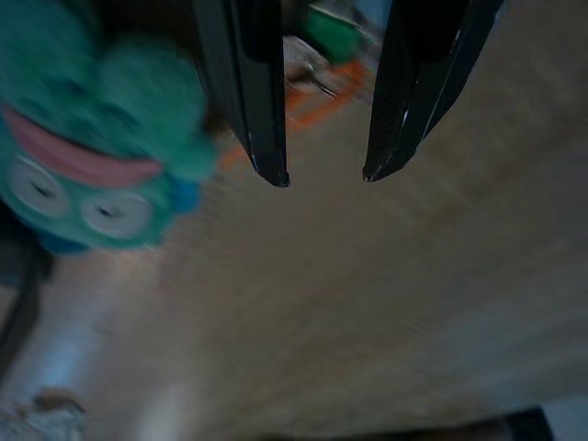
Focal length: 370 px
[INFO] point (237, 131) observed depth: 82mm.
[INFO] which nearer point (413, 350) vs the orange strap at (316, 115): The orange strap at (316, 115).
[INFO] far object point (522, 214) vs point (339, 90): Point (522, 214).
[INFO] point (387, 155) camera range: 90mm.
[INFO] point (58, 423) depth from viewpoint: 489mm.
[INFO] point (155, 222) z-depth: 155mm.
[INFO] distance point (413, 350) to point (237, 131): 289mm.
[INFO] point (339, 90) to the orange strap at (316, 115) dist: 14mm.
